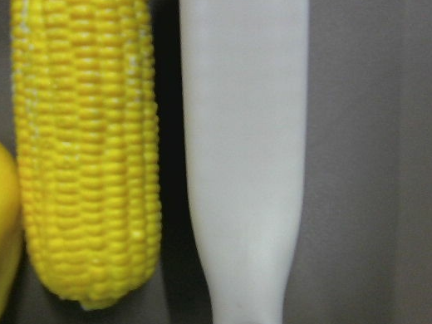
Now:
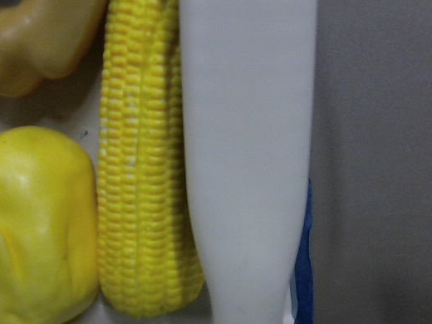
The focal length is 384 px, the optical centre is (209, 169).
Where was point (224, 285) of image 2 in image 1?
moved
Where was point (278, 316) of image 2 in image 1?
moved
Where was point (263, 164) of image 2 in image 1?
moved
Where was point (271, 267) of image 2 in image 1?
moved
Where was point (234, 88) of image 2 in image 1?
moved
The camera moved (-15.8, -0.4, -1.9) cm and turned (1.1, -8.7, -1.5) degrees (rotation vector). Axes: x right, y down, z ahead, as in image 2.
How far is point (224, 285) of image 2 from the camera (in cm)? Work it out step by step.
Match in image 1: it moved, so can't triangulate
Depth by eye ≈ 11.7 cm
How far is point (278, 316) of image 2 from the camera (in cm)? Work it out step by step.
Match in image 1: it moved, so can't triangulate
Depth by eye ≈ 11.9 cm
